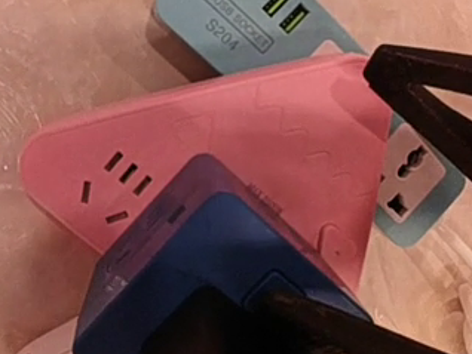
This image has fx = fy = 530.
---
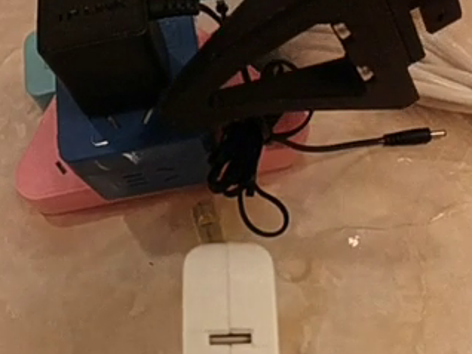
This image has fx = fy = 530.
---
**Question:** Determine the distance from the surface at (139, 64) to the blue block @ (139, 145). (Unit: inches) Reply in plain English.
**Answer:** Somewhere around 1.5 in.

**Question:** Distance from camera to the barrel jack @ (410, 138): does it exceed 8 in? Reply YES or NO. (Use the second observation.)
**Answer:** YES.

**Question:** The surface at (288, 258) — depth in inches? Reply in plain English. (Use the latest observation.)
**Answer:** That's 9.5 in.

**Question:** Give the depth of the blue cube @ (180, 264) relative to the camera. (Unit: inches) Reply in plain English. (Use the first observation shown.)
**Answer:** It's 4.7 in away.

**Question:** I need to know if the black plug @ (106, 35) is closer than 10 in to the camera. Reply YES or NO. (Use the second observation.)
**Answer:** YES.

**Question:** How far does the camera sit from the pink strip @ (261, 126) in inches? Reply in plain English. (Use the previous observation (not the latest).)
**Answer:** 6.9 in or so.

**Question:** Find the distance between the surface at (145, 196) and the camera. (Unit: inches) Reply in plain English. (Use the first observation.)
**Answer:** It's roughly 6.9 in from the lens.

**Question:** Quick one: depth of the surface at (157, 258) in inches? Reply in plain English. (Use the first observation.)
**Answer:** Depth: 4.7 in.

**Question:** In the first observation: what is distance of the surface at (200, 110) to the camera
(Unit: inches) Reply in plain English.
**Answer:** The depth is 6.8 in.

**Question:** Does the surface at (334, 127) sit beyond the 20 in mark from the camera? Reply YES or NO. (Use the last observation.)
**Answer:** NO.

